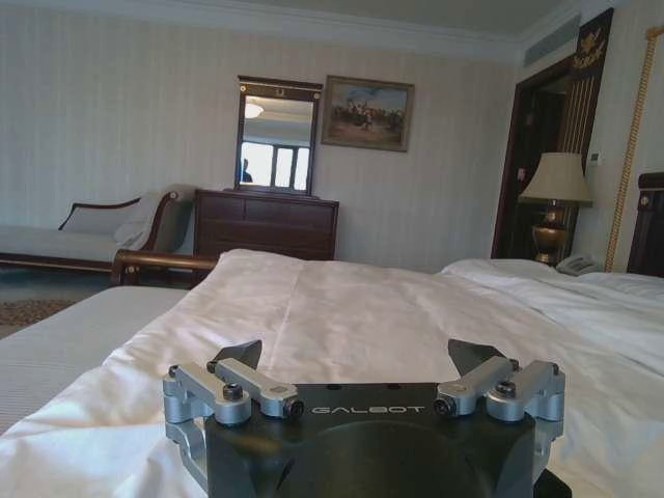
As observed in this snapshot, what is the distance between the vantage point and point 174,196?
3.014 meters

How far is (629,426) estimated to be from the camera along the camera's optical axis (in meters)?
0.604

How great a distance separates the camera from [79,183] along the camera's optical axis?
143.77 inches

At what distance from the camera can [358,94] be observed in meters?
3.700

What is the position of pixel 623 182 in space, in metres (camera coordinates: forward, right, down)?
(2.361, 1.676, -0.427)

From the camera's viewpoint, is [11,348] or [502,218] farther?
[502,218]

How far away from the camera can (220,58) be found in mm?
3585

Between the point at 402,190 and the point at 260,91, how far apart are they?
1550 millimetres

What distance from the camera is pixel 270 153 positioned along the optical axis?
3712 millimetres

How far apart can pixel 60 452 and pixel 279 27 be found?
3.849m

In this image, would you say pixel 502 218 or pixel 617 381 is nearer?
pixel 617 381

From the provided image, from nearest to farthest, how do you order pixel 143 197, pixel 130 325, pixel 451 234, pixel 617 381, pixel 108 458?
pixel 108 458 → pixel 617 381 → pixel 130 325 → pixel 143 197 → pixel 451 234

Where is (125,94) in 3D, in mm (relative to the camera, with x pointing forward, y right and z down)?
(3576, -1845, -1415)

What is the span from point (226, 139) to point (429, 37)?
6.699 feet

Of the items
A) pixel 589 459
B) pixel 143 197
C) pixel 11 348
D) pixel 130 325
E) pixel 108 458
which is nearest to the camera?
pixel 108 458

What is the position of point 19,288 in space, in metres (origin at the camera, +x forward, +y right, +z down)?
(3.043, -2.365, 0.251)

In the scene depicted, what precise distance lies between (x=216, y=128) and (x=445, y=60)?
2168 mm

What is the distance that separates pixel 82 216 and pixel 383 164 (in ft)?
8.966

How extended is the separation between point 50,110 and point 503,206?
13.642ft

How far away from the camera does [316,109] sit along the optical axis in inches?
144.78

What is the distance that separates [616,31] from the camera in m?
2.530

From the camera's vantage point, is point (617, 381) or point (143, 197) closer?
point (617, 381)

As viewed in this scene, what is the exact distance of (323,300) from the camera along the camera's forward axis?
1136mm
